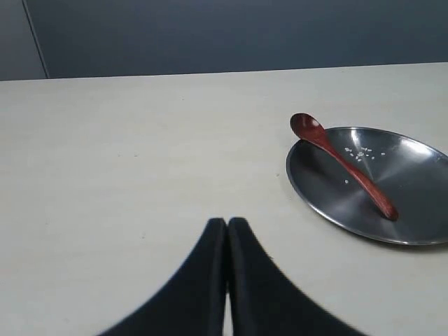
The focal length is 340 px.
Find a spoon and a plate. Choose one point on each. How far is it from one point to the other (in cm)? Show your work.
Spoon: pixel (305, 126), depth ≈ 44.5 cm
Plate: pixel (408, 169), depth ≈ 40.9 cm
Gap in the image plane ≈ 12.4 cm
Depth gap = 44.5 - 40.9 = 3.6 cm
Total distance = sqrt(gap in the image plane^2 + depth gap^2) = sqrt(12.4^2 + 3.6^2) = 12.9 cm
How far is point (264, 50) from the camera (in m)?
0.861
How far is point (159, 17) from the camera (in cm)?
79.8
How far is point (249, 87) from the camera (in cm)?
61.6
